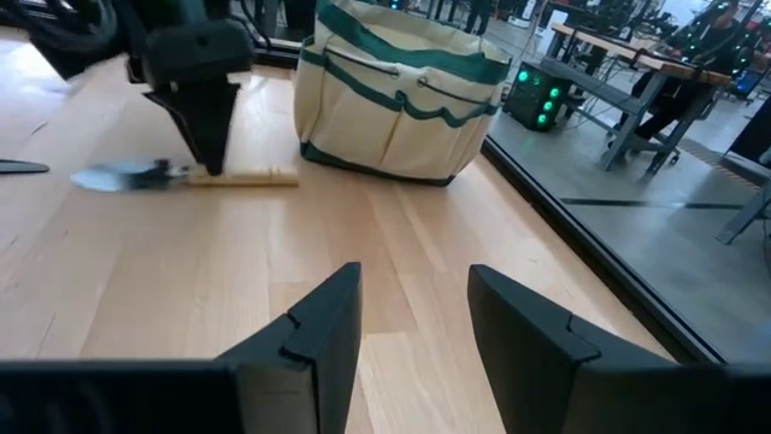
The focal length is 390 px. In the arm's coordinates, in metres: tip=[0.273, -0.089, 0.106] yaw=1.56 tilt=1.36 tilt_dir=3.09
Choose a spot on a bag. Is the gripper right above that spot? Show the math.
Bag: pixel (398, 98)
Spot straight below the gripper: below the picture
Offset right in the picture ≈ 0.007 m
Offset up in the picture ≈ 0.258 m
Picture right, in the arm's axes = (cos(yaw), sin(yaw)) = (cos(1.56), sin(1.56)) = (0.011, 1.000)
Picture up, in the arm's axes = (-sin(yaw), cos(yaw)) = (-1.000, 0.011)
Move = offset right * picture right + offset up * picture up = 0.007 * (0.011, 1.000) + 0.258 * (-1.000, 0.011) = (-0.258, 0.010) m
Target = tip + move = (0.273, -0.089) + (-0.258, 0.010) = (0.015, -0.079) m
Length of the move = sqrt((-0.258)^2 + 0.010^2) = 0.258 m
Lined up (within 0.02 m)? 0.258 >= 0.02, so no
